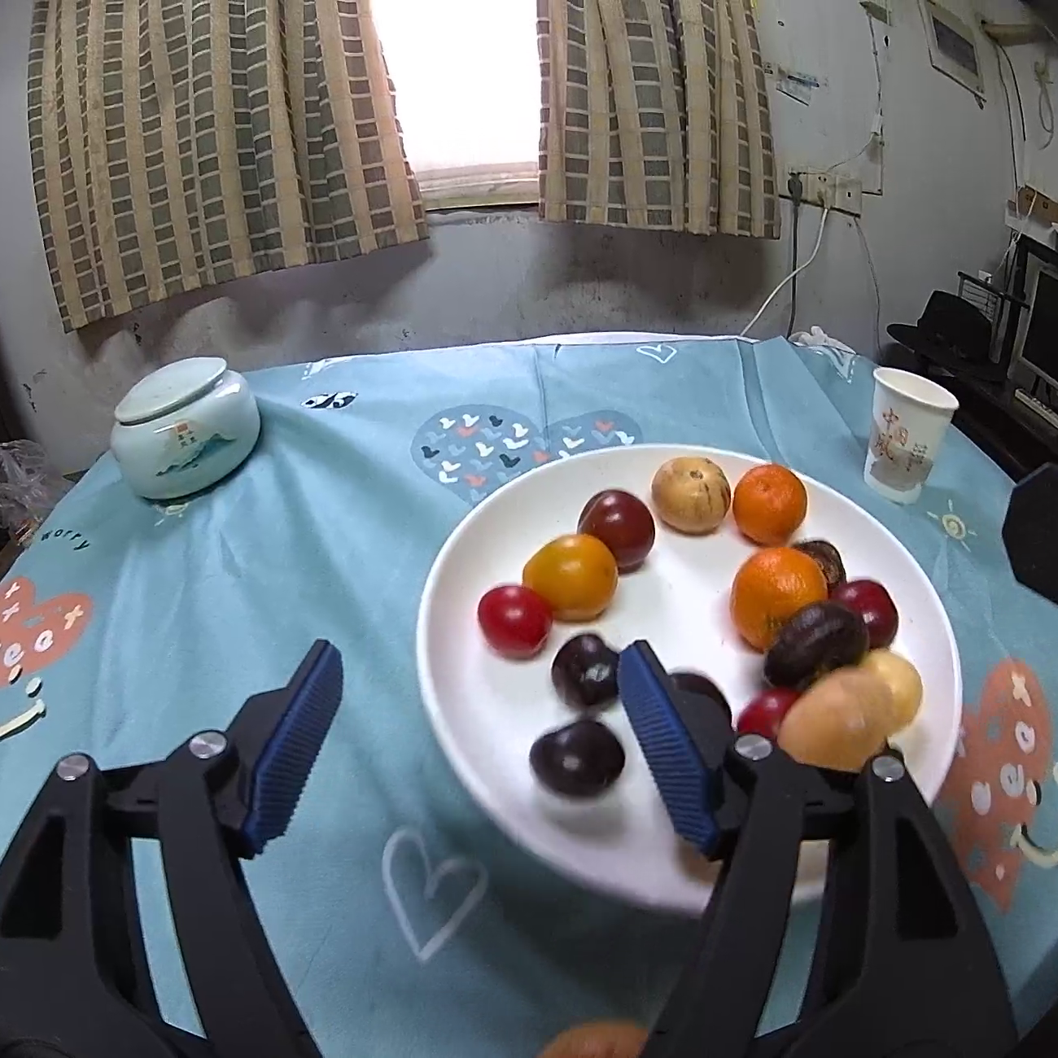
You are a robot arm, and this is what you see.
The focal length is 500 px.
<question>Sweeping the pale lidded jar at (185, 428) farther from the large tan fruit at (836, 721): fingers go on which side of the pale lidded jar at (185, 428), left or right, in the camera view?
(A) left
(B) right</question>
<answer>B</answer>
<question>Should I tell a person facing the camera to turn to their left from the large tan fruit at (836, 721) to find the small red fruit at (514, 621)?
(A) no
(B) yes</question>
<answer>A</answer>
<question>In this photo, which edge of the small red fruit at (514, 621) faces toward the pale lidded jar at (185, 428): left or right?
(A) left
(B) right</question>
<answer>A</answer>
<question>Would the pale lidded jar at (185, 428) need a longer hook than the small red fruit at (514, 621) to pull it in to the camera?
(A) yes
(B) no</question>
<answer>A</answer>
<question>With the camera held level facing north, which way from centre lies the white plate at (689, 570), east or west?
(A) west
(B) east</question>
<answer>B</answer>
